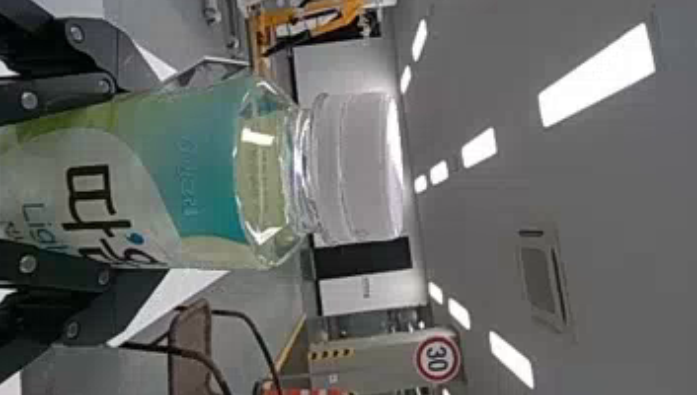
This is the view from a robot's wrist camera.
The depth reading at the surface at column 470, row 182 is 5.5 metres.
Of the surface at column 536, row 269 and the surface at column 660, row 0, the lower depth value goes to the surface at column 660, row 0.
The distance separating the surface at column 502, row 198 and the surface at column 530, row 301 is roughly 1.0 metres.
